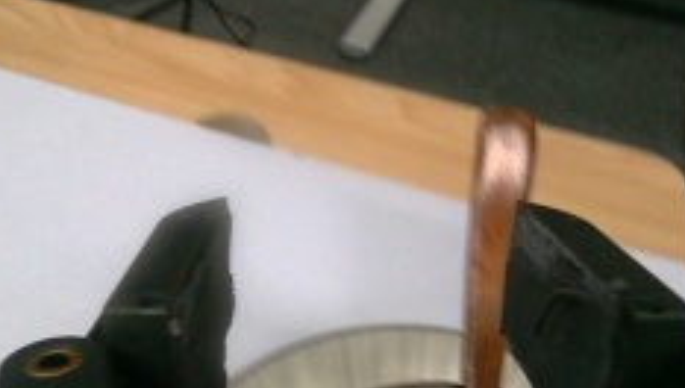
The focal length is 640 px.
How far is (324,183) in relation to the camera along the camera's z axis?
12.62 inches

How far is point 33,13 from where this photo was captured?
0.444 meters

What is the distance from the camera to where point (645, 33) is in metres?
1.635

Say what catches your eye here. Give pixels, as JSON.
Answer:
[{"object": "spoon handle", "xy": [492, 254]}]

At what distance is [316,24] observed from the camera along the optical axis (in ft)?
5.189

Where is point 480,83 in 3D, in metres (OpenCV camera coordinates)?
(0.305, -0.244, 1.456)

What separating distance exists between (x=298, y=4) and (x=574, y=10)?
0.709m

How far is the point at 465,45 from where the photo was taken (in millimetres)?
1554

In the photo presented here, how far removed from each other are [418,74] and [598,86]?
1.316 ft

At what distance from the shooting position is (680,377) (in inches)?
2.85

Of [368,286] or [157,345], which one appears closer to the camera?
[157,345]

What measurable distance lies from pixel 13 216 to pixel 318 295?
0.149 metres

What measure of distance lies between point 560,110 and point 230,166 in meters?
1.215

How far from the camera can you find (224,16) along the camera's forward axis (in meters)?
1.582

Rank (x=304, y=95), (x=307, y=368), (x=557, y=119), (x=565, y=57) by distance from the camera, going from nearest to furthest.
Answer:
(x=307, y=368) → (x=304, y=95) → (x=557, y=119) → (x=565, y=57)

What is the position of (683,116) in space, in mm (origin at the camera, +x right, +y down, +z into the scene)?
(729, -166, 1419)

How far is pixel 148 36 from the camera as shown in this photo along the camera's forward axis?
1.418 ft

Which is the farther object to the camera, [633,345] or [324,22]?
[324,22]
